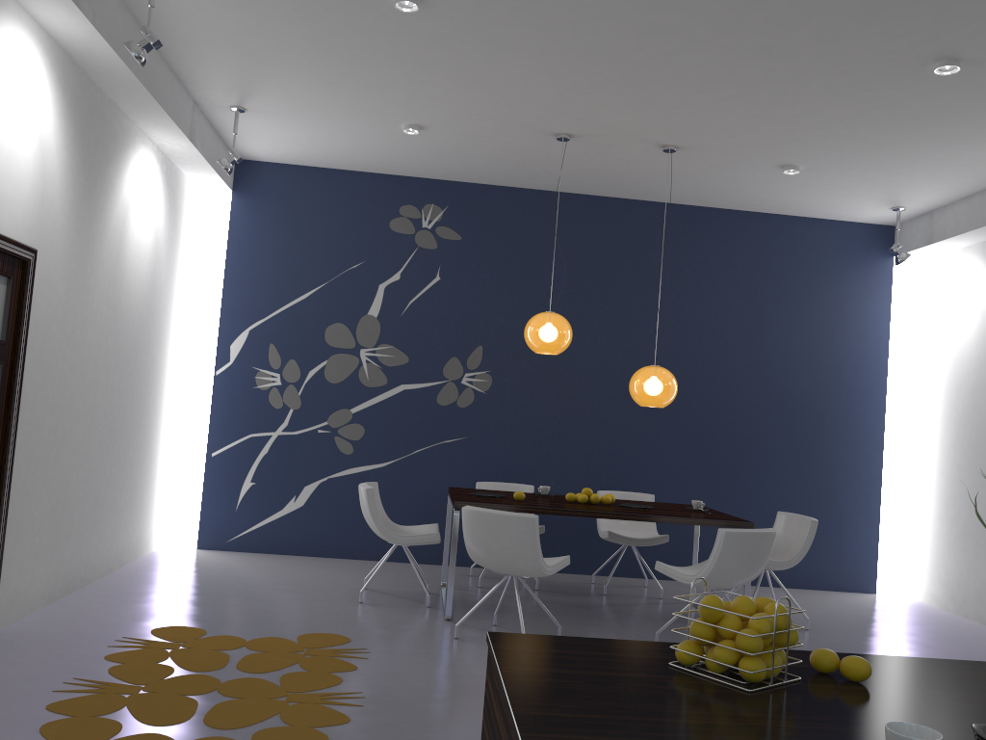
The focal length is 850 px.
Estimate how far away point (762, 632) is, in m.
1.720
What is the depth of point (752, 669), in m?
1.649
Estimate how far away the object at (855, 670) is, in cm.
176.7
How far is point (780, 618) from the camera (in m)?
1.713
